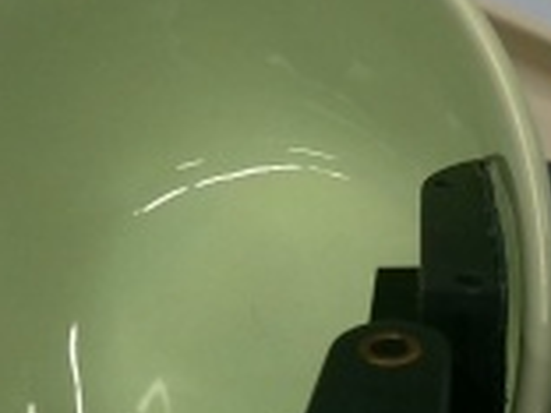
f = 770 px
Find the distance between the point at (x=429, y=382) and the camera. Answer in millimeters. 64
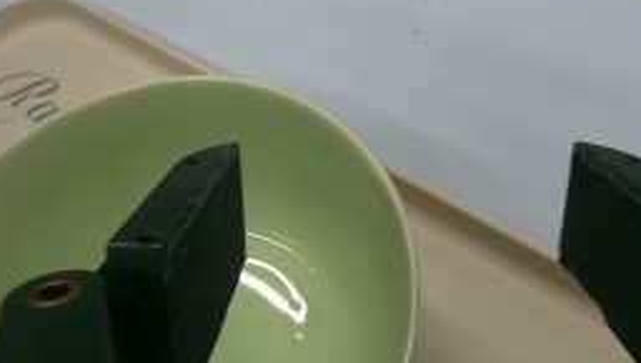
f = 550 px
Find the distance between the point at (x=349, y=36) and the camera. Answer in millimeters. 237
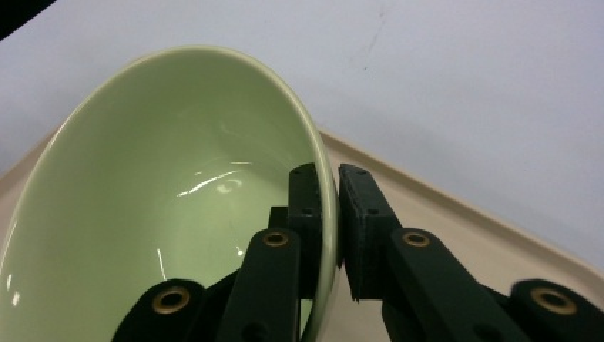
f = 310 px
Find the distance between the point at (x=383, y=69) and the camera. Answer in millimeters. 233
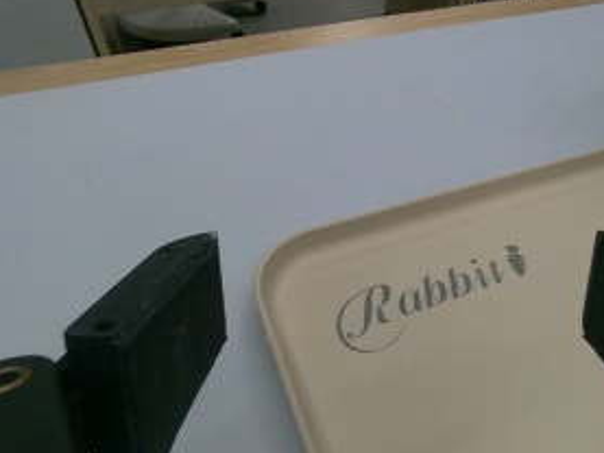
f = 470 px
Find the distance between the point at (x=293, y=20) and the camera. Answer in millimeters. 1859
